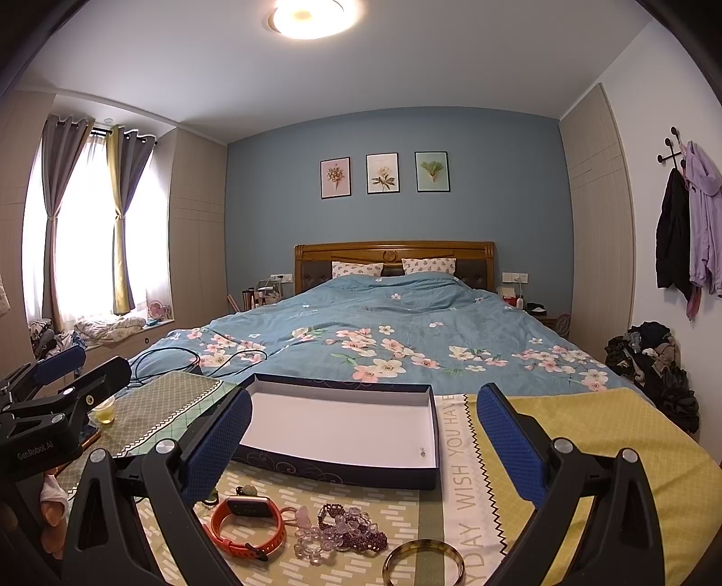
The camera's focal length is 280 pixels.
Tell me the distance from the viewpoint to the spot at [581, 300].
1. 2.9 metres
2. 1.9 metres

2.

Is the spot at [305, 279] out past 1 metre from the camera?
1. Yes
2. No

1.

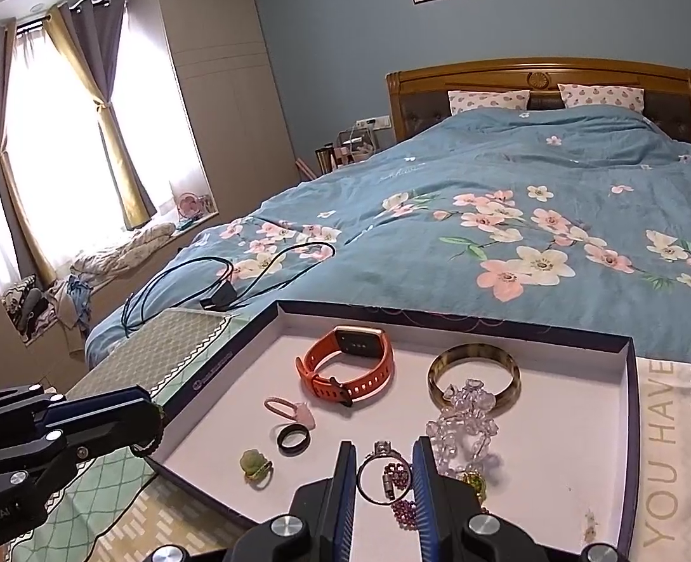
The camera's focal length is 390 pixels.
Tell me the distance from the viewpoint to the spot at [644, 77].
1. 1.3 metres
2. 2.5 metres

1.

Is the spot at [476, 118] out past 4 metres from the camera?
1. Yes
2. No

2.

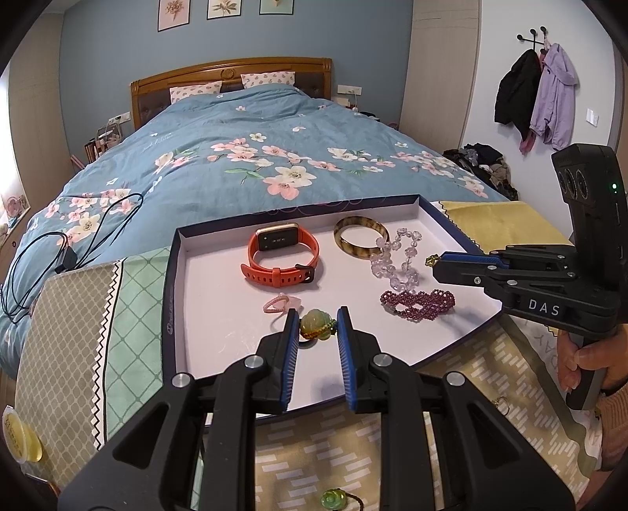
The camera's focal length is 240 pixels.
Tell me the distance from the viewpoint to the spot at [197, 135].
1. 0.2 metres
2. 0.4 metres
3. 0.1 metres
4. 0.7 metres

4.

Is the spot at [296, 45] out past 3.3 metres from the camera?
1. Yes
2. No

2.

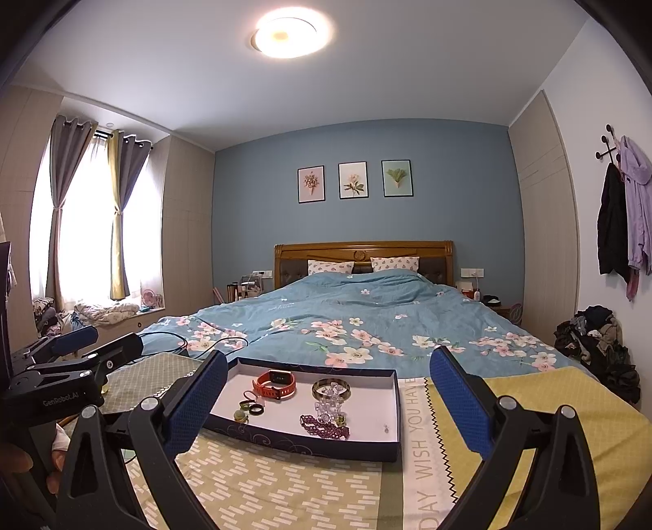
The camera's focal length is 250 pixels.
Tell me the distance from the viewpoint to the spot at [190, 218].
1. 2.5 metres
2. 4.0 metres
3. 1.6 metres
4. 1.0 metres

1.

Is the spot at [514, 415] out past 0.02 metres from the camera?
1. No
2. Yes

2.

